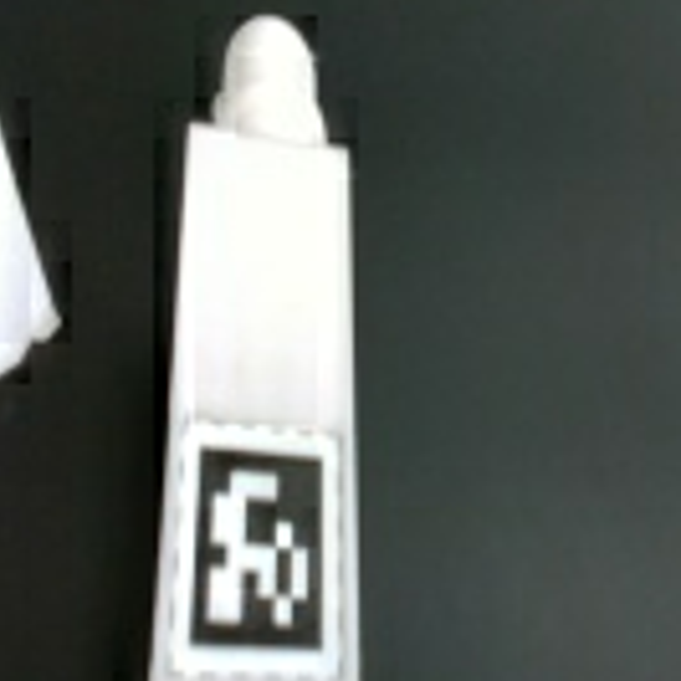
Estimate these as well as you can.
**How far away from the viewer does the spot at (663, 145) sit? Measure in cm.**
21.8 cm

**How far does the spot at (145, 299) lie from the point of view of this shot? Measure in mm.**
179 mm

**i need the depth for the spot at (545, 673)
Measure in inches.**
6.2 in

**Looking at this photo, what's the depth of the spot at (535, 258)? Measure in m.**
0.197 m

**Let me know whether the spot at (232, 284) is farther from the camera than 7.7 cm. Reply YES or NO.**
YES

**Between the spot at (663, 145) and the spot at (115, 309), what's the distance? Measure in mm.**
145 mm

